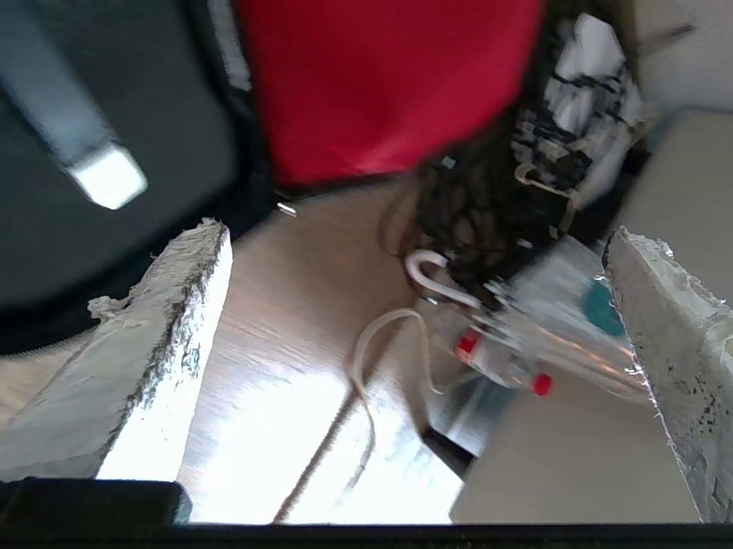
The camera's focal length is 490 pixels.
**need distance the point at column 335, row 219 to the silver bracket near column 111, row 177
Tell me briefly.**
That's roughly 34.3cm.

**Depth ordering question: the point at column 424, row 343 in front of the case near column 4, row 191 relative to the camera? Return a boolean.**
false

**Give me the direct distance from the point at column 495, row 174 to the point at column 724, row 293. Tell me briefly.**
My estimate is 36.1cm.

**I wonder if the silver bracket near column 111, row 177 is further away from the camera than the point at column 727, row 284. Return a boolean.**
false

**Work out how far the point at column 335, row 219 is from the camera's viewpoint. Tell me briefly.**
It's about 58.2cm away.

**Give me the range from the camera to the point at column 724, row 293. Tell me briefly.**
Approximately 67.3cm.

